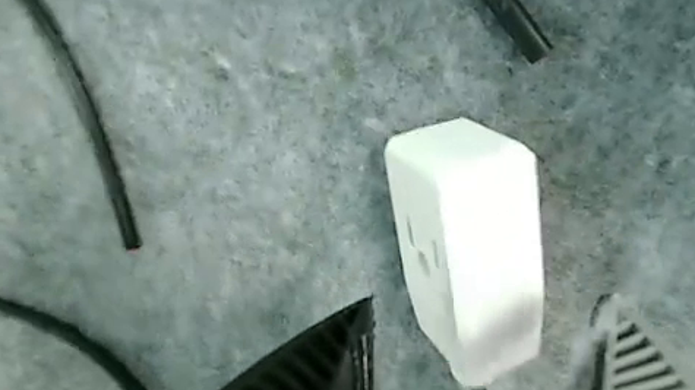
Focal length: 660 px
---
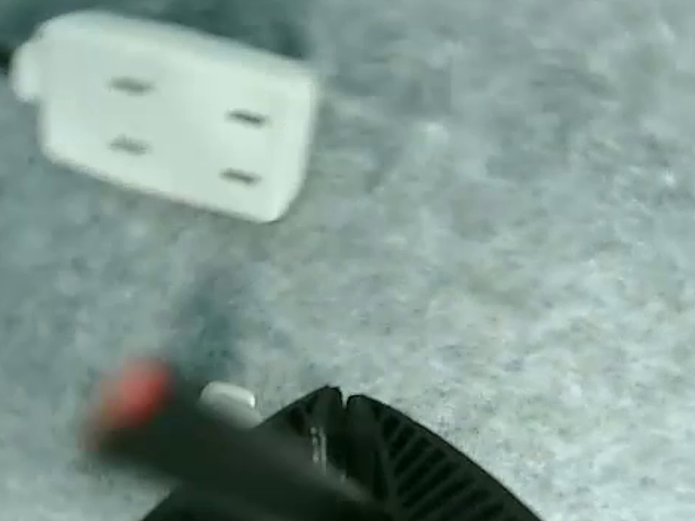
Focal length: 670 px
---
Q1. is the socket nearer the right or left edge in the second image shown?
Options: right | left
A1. left

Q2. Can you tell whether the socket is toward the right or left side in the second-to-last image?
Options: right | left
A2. right

